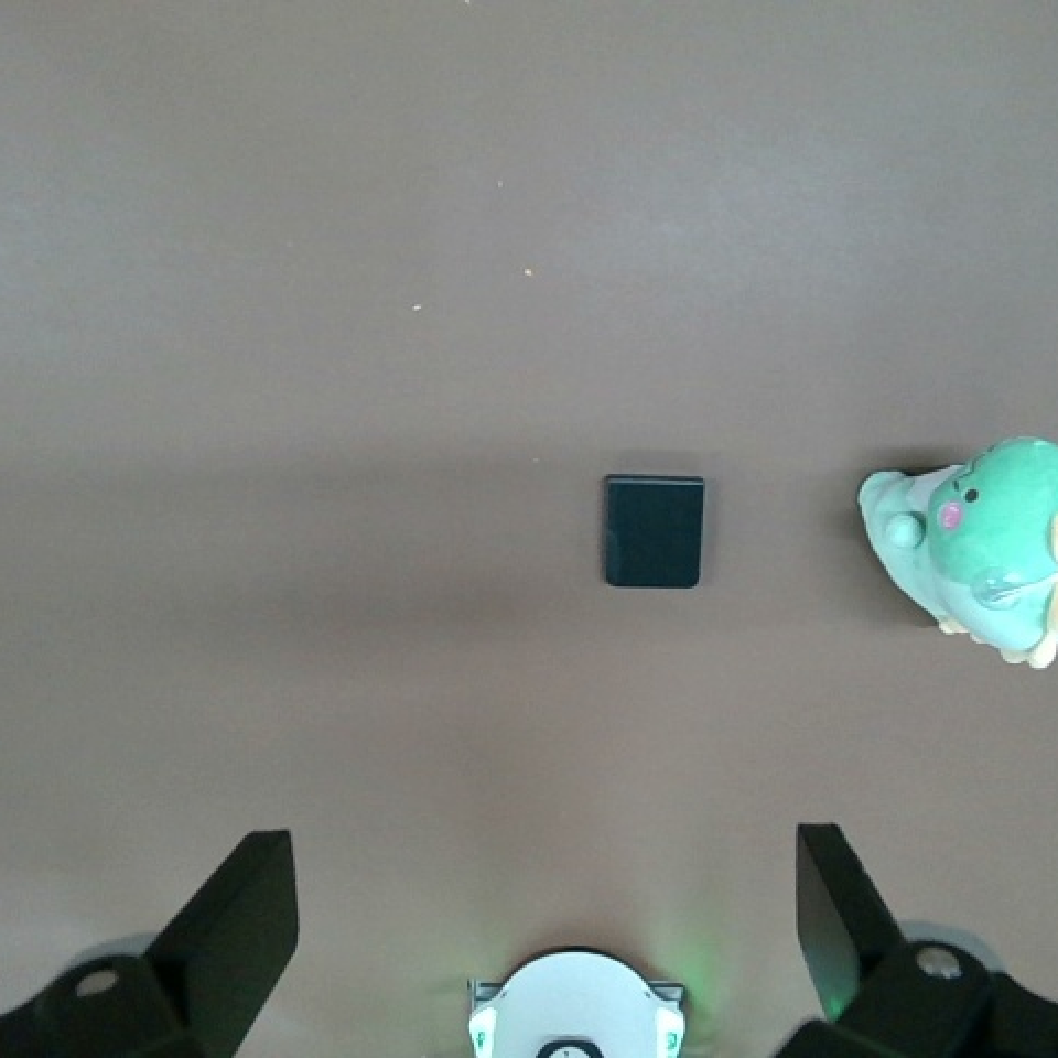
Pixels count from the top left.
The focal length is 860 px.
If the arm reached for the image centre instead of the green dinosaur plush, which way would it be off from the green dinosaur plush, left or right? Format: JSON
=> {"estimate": "left"}
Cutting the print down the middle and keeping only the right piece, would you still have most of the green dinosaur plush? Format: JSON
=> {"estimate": "yes"}
